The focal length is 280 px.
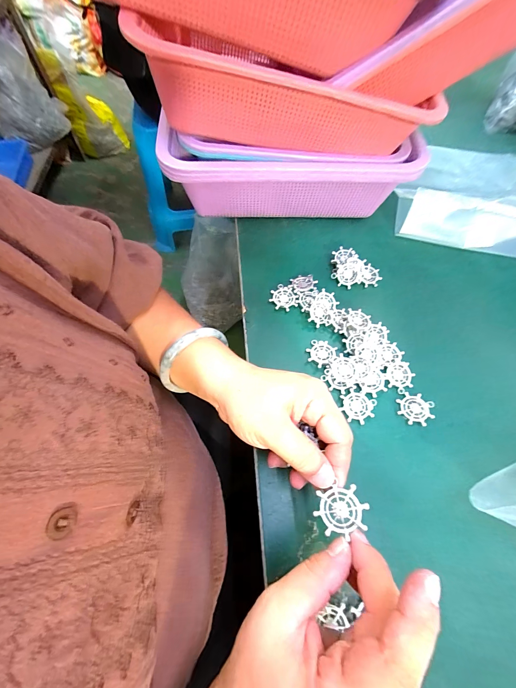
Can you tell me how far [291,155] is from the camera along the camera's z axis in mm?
293

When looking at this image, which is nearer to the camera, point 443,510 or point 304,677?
point 304,677

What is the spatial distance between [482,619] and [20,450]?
322 mm

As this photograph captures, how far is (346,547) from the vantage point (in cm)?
16.7

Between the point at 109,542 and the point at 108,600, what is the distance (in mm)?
25

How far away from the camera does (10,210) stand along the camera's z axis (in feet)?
0.48

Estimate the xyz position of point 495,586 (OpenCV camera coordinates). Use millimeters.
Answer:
(182, 186, 212)

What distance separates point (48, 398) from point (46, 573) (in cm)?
7.5

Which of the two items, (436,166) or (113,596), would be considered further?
(436,166)

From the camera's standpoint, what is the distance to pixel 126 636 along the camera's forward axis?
0.14 meters

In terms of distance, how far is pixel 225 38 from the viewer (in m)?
0.23

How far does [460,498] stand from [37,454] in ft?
1.02

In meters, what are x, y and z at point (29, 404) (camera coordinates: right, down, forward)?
(-0.106, 0.028, 0.128)

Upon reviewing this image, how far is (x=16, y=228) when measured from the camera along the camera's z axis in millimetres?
147

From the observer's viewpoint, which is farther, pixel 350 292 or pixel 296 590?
pixel 350 292

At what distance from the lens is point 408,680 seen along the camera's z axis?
0.11m

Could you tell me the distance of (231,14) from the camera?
0.19 m

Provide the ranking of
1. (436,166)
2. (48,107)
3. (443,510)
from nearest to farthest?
(443,510)
(436,166)
(48,107)

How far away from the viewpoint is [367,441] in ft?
0.86

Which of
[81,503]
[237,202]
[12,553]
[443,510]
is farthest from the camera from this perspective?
[237,202]

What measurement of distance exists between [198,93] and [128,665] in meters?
0.41

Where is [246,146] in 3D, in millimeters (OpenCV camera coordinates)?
(-12, -212, 297)

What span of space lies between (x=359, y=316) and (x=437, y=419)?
126 mm
